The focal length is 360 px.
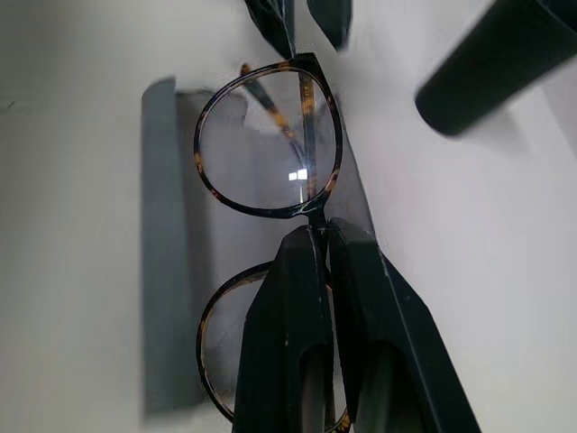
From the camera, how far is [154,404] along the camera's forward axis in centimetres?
13.8

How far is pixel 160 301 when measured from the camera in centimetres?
15.6

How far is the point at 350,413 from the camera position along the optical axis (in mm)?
70

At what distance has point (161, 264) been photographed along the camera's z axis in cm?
16.4

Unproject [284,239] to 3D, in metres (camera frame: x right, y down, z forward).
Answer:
(0.000, 0.006, 0.085)

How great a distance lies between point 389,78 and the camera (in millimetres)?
330

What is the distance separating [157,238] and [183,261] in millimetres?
17

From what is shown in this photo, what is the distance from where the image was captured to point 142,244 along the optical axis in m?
0.165

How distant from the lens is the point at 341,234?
8.1 centimetres

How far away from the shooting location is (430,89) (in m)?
0.305

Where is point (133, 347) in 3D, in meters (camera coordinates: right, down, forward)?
(-0.062, 0.055, 0.146)

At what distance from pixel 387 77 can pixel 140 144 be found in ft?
0.794

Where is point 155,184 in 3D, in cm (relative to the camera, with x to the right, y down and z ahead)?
(-6.5, -1.6, 18.0)

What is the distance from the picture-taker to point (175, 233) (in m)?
0.172

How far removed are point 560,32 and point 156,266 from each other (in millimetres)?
272

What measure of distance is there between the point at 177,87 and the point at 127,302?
0.423 ft

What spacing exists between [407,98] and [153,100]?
0.232 meters
